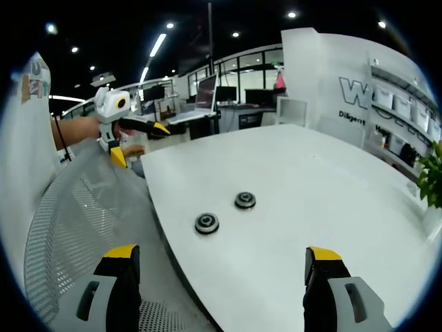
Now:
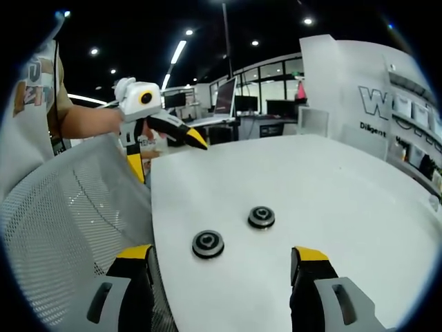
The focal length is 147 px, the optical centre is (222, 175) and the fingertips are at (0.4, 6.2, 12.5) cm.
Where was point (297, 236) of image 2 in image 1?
[280, 219]
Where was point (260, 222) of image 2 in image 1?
[244, 204]
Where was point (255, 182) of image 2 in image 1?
[238, 171]
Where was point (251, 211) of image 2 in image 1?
[237, 196]
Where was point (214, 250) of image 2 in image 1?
[211, 227]
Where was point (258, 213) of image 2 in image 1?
[242, 197]
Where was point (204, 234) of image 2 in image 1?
[203, 215]
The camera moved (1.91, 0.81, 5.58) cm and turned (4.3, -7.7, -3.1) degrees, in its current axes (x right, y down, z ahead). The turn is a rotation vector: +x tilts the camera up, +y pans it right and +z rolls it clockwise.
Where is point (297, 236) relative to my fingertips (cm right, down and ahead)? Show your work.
Match in image 1: (280, 219)
Lens distortion: too large to triangulate
Estimated depth: about 19.1 cm
Right of the camera: about 11.5 cm
Down from the camera: about 9.4 cm
Offset = (right, down, depth) - fingertips = (11.5, 9.4, 19.1) - (0.4, 6.2, 12.5) = (11.1, 3.2, 6.6) cm
If I closed now, would that point be between the fingertips? no
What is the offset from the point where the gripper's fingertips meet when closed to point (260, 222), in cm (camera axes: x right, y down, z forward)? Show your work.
Match in image 1: (244, 204)
Lens distortion: small
Corrected for the turn = (244, 204) rotated by (-4.3, 7.7, 3.1) degrees = (263, 218)
Shift in y = 218 - 222 = -4 px, too small to triangulate
Estimated depth: about 20.8 cm
Right of the camera: about 5.6 cm
Down from the camera: about 7.0 cm
Offset = (right, down, depth) - fingertips = (5.6, 7.0, 20.8) - (0.4, 6.2, 12.5) = (5.2, 0.8, 8.3) cm
If I closed now, would that point be between the fingertips? no
